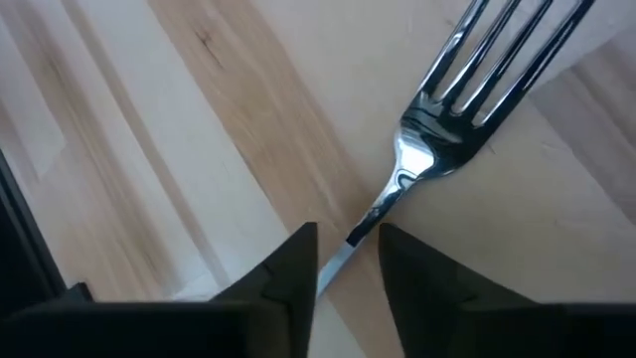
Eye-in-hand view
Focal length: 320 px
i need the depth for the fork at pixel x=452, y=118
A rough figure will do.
3 inches

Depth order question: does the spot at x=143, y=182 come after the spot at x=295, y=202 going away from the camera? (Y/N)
Y

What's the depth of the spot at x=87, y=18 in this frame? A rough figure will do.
5 inches

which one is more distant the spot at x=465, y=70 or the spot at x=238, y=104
The spot at x=238, y=104

